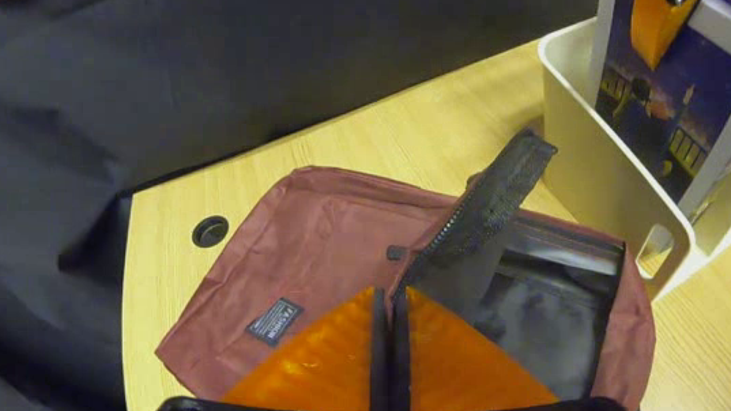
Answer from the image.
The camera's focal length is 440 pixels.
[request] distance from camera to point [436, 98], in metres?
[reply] 0.616 metres
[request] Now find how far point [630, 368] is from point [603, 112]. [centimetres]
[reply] 26.6 centimetres
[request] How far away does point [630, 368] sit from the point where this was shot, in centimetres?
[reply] 28.6 centimetres
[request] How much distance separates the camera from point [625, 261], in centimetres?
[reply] 32.1 centimetres
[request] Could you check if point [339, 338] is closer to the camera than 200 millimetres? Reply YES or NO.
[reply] YES
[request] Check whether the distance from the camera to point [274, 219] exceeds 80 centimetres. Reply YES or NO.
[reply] NO
